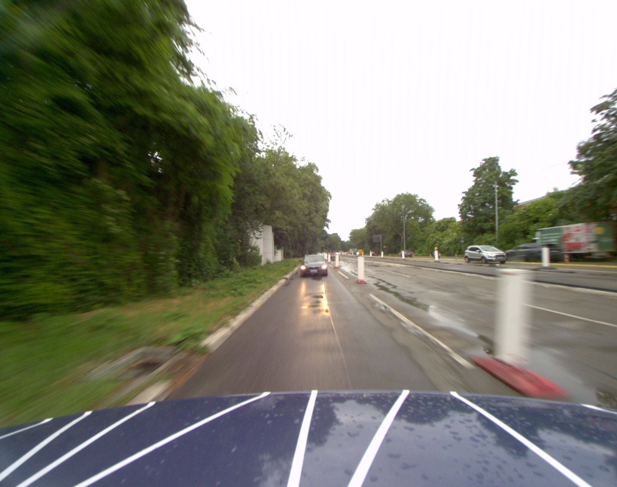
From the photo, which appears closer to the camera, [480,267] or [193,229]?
[193,229]

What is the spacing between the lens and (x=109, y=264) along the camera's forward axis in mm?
6392

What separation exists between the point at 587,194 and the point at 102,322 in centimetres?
3180

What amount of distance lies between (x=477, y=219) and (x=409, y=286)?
33.1 m

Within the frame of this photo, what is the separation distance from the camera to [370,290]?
12073 millimetres

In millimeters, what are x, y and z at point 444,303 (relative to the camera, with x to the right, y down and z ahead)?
(4354, 1915, 8411)

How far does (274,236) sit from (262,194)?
9.91 m

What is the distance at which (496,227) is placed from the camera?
35.8 meters

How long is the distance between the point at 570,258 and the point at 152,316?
86.6 ft

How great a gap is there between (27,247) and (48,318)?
1.42m

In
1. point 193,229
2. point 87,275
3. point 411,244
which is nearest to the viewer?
point 87,275

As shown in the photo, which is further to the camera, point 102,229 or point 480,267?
point 480,267

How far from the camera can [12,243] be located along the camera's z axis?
5.17 m

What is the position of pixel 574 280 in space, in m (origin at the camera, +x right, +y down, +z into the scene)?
(11.94, 1.66, 11.72)

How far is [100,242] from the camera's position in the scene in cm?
621

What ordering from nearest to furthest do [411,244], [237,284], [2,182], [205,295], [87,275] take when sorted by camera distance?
[2,182], [87,275], [205,295], [237,284], [411,244]

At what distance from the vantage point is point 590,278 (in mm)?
11933

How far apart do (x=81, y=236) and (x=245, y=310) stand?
3.91 metres

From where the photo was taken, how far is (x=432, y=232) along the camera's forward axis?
2556 inches

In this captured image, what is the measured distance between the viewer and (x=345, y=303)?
30.1ft

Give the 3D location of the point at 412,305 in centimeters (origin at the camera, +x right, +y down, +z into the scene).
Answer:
(327, 195, 827)

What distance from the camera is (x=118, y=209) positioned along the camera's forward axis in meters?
7.38
